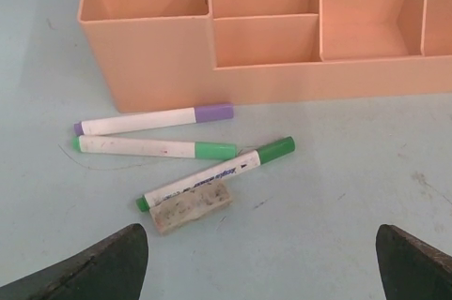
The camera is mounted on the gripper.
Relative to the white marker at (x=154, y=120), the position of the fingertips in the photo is lower.
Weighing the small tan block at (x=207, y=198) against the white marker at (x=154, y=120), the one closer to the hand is the small tan block.
